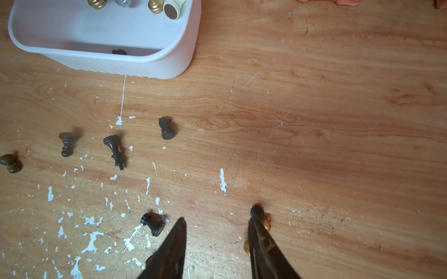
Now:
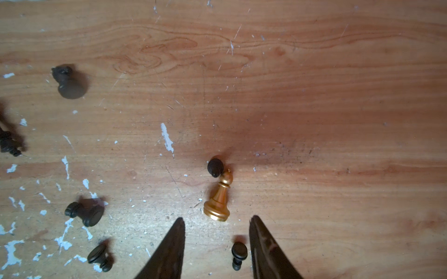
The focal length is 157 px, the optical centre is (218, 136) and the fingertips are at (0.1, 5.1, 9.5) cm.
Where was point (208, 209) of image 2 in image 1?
[245, 249]
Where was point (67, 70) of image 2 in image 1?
[168, 121]
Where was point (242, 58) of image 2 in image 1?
[288, 133]
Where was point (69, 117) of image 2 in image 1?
[159, 151]
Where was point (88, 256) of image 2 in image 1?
[143, 262]
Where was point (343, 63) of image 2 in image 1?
[374, 151]
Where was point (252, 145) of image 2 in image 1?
[290, 202]
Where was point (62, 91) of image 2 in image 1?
[164, 134]
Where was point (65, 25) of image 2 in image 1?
[173, 93]
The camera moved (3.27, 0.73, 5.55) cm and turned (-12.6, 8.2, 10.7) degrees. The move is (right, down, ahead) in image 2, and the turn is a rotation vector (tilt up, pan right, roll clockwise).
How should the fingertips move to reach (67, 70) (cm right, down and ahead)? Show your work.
Same point in image 1: (168, 121)
Lens distortion: small
With the camera's turn undone = (168, 121) rotated by (12.6, -8.2, -10.7) degrees = (134, 96)
Disparity in x = 134 - 67 = 67 px
Pixels from centre = 134 - 218 = -84 px
Depth = (focal length * move right - pixels from centre * move ahead) / disparity = (157 * 3.27 - (-84) * 5.55) / 67 = (513.39 - (-466.2)) / 67 = 979.59 / 67 = 14.6 cm
Right of the camera ~ -14.1 cm
Down from the camera ~ -5.7 cm
From the fingertips = (right, down, depth) - fingertips = (-14.1, -5.7, 14.6) - (0.1, 5.1, 9.5) = (-14.2, -10.8, 5.1) cm
If I closed now, would that point be between the fingertips? no
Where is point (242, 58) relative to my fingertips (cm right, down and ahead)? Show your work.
Same point in image 1: (288, 133)
Lens distortion: small, but non-square pixels can throw off triangulation
Depth ~ 15.4 cm
Right of the camera ~ 2.3 cm
Down from the camera ~ -7.1 cm
From the fingertips = (right, down, depth) - fingertips = (2.3, -7.1, 15.4) - (0.1, 5.1, 9.5) = (2.2, -12.2, 5.9) cm
If I closed now, would that point be between the fingertips? no
